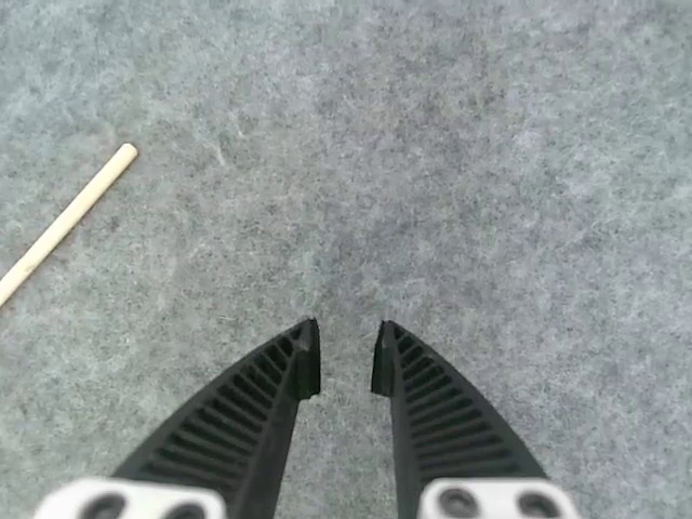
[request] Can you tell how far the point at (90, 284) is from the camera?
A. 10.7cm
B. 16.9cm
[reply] B
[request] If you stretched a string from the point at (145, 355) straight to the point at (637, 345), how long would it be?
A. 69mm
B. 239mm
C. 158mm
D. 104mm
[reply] C
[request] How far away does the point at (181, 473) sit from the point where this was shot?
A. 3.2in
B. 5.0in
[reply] A
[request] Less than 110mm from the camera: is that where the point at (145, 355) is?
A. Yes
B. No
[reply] B
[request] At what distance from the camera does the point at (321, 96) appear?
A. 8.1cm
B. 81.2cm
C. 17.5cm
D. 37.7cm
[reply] C
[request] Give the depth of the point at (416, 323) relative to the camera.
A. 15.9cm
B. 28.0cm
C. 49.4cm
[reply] A
